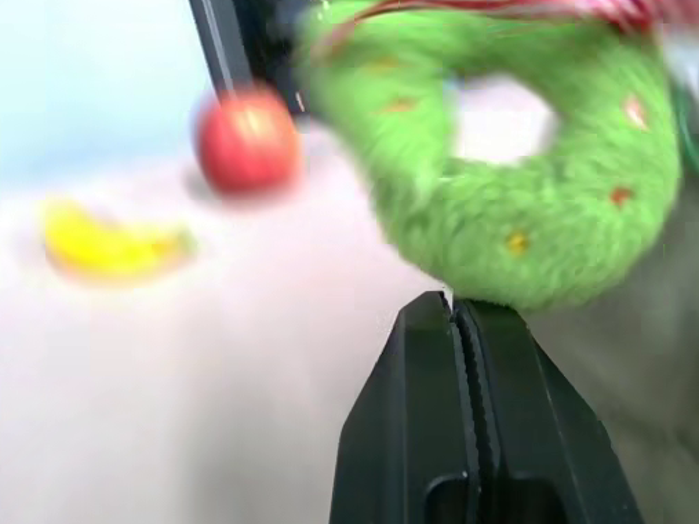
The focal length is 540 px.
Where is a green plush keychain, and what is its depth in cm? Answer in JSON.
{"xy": [543, 230], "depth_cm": 8.3}
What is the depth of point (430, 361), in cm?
7.2
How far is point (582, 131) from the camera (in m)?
0.089
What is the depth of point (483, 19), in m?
0.089
